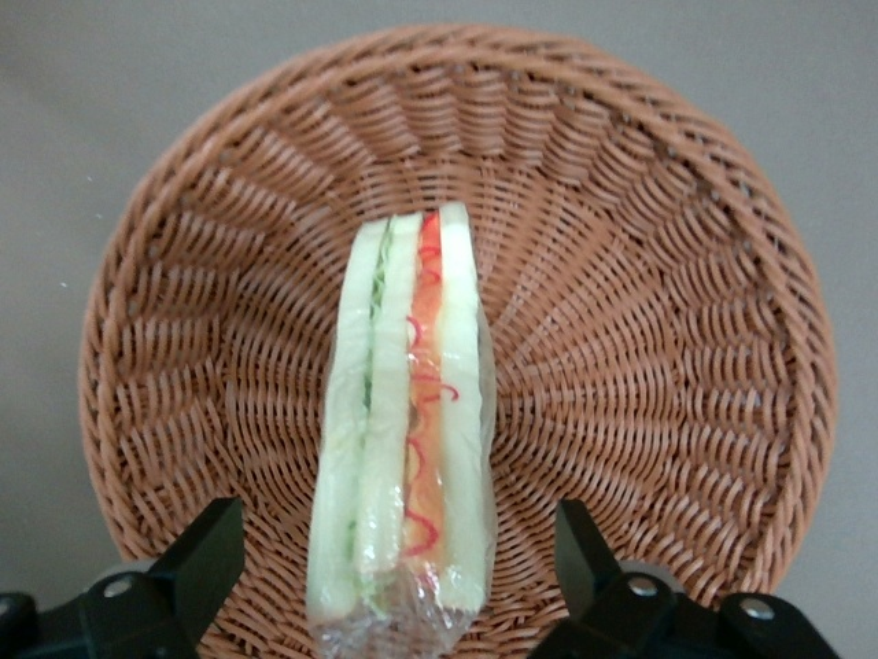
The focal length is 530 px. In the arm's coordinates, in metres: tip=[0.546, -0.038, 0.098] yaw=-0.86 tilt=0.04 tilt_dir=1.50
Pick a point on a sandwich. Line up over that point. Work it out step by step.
Sandwich: at (406, 440)
Going straight down, the gripper lands at: (403, 507)
Offset right in the picture ≈ 0.001 m
Offset up in the picture ≈ 0.023 m
Picture right, in the arm's axes = (cos(yaw), sin(yaw)) = (cos(-0.86), sin(-0.86)) = (0.652, -0.758)
Picture up, in the arm's axes = (-sin(yaw), cos(yaw)) = (0.758, 0.652)
Move = offset right × picture right + offset up × picture up = 0.001 × (0.652, -0.758) + 0.023 × (0.758, 0.652) = (0.018, 0.014) m
Target = tip + move = (0.546, -0.038) + (0.018, 0.014) = (0.564, -0.024) m
Length of the move = √(0.018² + 0.014²) = 0.023 m
Lined up before the move (within 0.02 m)? 0.023 ≥ 0.02, so no
